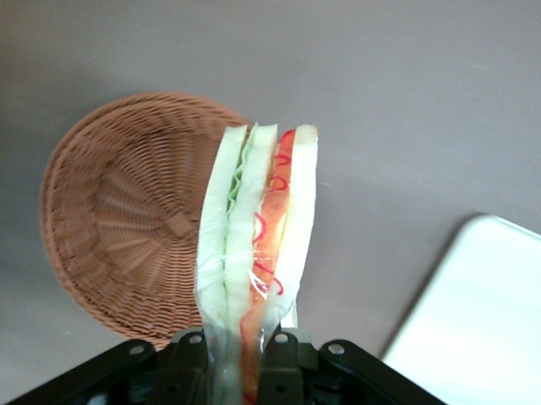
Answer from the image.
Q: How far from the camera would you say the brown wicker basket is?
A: roughly 39.3 centimetres
